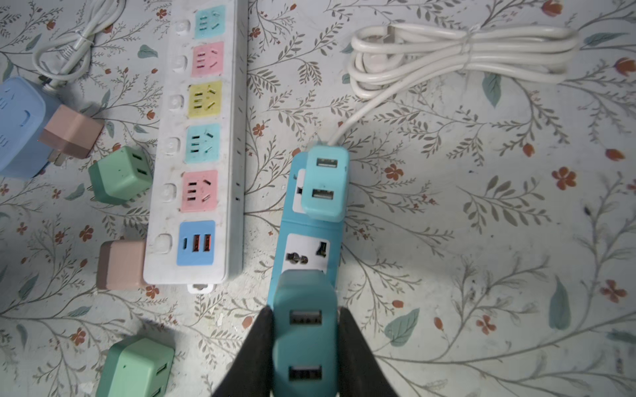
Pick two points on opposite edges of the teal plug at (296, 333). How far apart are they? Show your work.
True span ≈ 2.3 cm
Edge pixels: (274, 333), (336, 333)
Apparent span = 336 − 274 = 62 px
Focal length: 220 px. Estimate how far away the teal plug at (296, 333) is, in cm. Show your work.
Distance = focal length × true span ÷ apparent span = 220 × 2.3 ÷ 62 = 8.2 cm
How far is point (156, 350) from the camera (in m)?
0.19
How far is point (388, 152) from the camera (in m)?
0.20
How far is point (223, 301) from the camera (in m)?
0.20
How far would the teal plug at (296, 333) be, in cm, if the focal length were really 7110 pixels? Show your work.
Distance = focal length × true span ÷ apparent span = 7110 × 2.3 ÷ 62 = 263.8 cm
